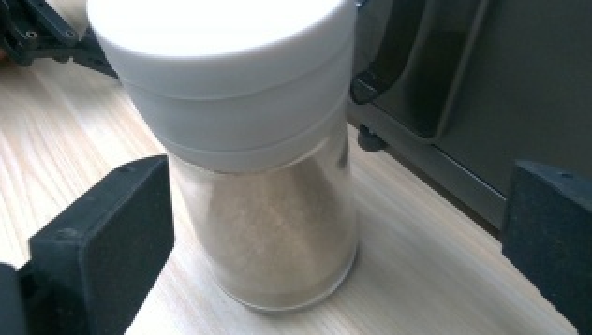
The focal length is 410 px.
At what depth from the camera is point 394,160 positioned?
0.614ft

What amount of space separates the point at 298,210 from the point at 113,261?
45 millimetres

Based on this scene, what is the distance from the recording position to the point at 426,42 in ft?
0.428

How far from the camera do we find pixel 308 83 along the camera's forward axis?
0.229 ft

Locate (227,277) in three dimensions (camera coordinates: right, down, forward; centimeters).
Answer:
(-2.2, 3.6, 13.4)

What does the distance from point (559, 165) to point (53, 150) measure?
223 millimetres

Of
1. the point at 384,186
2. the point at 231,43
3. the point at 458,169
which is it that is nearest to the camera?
the point at 231,43

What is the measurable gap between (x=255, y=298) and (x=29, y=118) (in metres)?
0.179

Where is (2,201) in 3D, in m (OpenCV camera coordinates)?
(-0.139, 0.016, 0.194)

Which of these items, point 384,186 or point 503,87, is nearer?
point 503,87

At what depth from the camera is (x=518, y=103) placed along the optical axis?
116 mm

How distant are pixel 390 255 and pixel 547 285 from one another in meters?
0.080

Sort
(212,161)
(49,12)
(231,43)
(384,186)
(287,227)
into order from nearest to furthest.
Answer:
(231,43) < (212,161) < (287,227) < (384,186) < (49,12)

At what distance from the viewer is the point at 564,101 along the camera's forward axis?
10.5 cm

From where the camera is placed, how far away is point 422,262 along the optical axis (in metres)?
0.157

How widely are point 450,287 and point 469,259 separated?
0.014 m

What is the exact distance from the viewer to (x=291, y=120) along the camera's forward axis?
0.075m

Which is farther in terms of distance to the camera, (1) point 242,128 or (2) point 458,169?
(2) point 458,169

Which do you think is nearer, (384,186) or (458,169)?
(458,169)

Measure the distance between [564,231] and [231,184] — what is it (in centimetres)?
6.6

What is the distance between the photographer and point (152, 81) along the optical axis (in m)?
0.065

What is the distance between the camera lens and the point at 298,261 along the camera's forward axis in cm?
11.9

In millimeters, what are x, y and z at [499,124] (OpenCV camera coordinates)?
(63, -13, 125)
